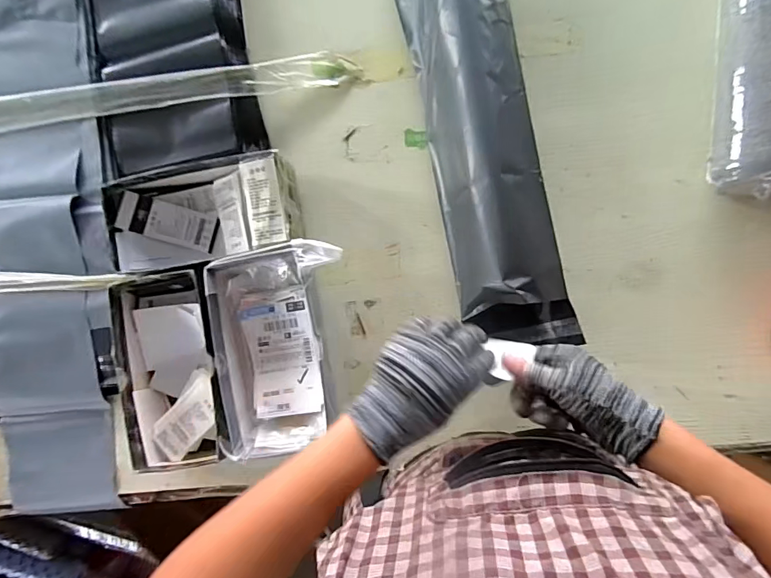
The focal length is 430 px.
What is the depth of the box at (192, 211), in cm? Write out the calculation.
Opposite edges: (110, 227), (297, 189)
True size ≈ 21.9 cm
Size in the image = √((297 − 110)² + (227 − 189)²) = 191 px
Distance = focal length × true size / size in the image = 430 × 21.9 / 191 = 49.3 cm
